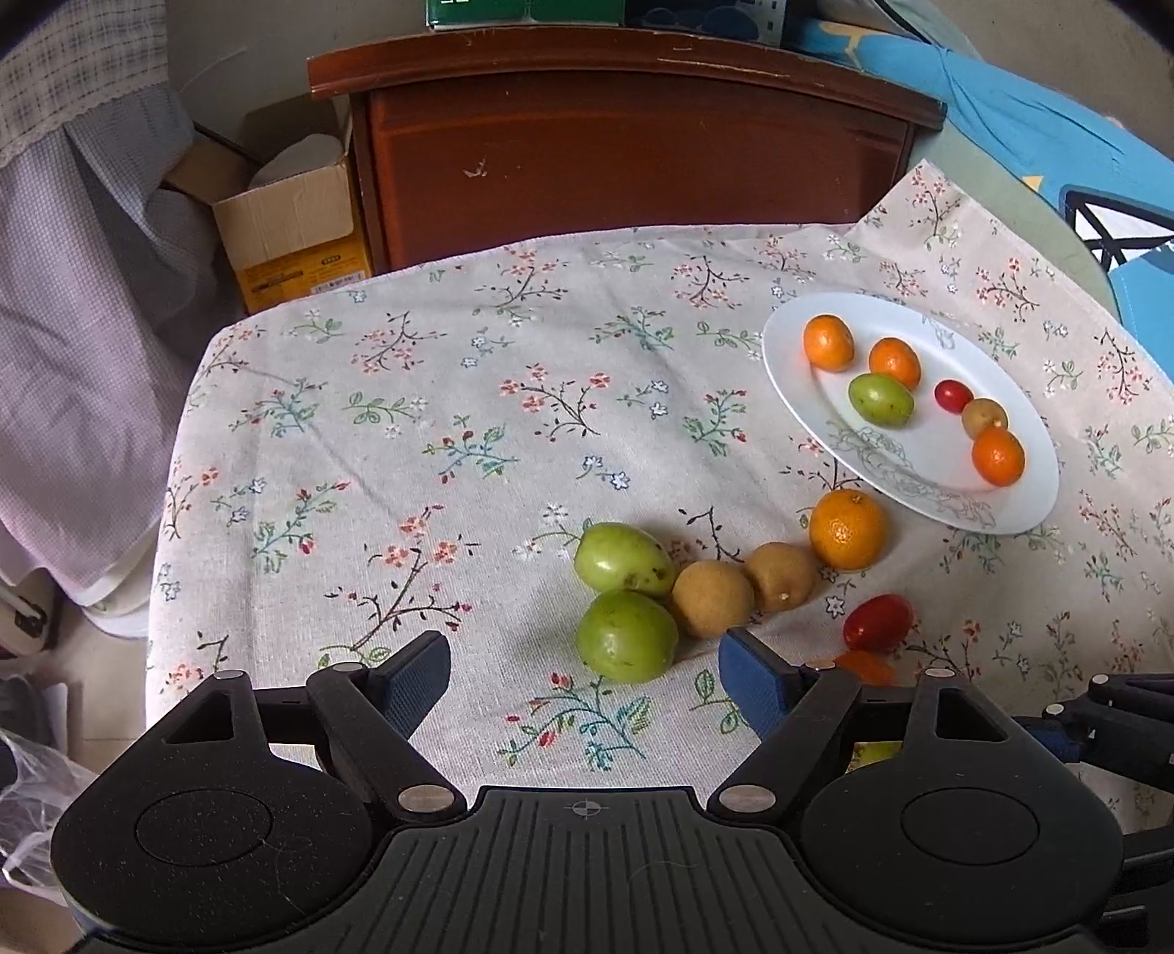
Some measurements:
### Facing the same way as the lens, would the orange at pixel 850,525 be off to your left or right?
right

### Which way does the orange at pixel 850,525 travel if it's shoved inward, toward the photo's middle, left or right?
left

